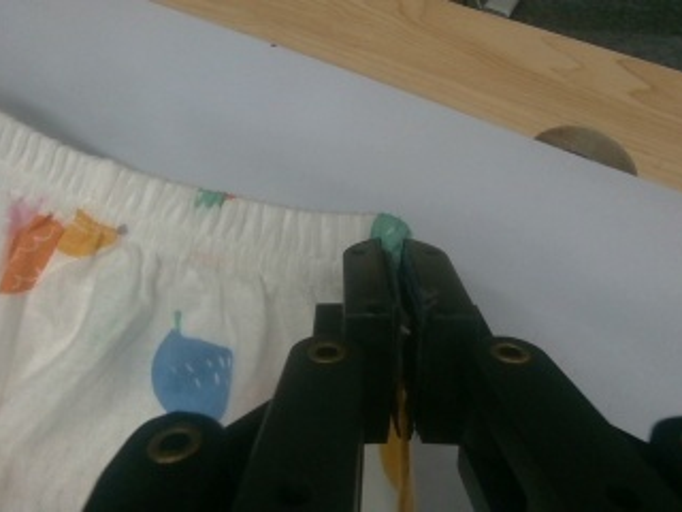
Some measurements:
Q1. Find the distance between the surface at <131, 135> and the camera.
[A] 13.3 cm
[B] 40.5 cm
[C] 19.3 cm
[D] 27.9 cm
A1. [C] 19.3 cm

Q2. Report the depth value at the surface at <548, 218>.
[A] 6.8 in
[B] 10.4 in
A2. [A] 6.8 in

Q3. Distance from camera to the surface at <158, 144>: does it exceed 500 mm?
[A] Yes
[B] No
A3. [B] No

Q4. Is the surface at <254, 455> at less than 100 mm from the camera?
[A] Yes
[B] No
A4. [A] Yes

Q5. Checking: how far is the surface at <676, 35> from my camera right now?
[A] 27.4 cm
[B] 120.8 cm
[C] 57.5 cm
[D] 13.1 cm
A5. [B] 120.8 cm

